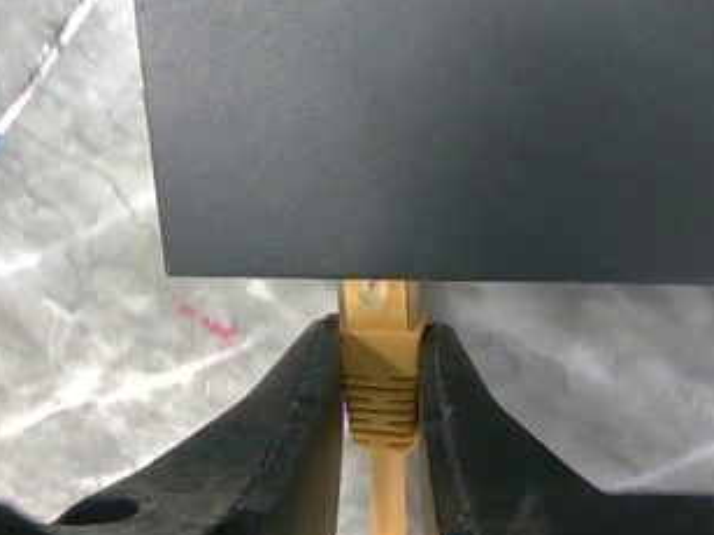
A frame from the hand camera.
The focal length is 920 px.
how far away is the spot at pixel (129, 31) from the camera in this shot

14.7 centimeters

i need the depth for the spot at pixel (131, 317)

16.5 centimeters

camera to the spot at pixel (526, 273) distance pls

12.2 centimeters

